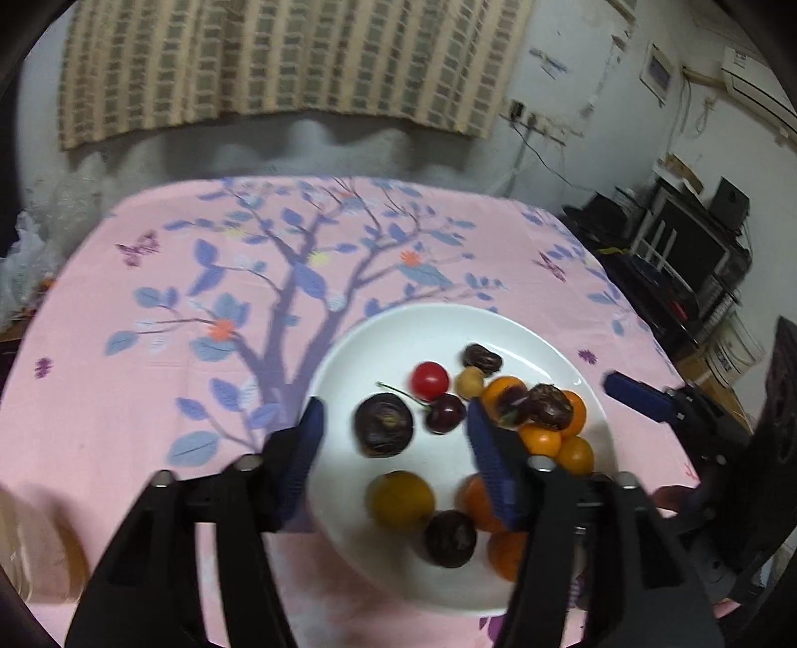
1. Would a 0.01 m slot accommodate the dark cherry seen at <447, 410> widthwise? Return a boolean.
false
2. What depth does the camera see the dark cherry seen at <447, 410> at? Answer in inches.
approximately 8.1 in
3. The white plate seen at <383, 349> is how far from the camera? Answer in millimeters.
approximately 245 mm
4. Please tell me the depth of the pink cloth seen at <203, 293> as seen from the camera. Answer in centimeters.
approximately 25.9 cm
